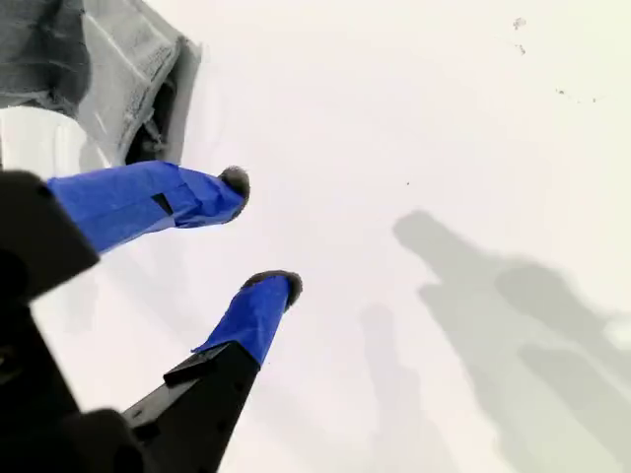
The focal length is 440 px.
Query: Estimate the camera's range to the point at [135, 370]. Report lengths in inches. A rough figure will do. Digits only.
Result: 16
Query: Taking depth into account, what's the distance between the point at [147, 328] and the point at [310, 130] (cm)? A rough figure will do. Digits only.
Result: 24
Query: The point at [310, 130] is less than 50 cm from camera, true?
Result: Yes
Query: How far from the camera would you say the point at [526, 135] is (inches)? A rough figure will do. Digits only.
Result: 6
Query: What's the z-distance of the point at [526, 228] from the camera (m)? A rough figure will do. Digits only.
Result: 0.16
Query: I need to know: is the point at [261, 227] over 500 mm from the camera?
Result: No
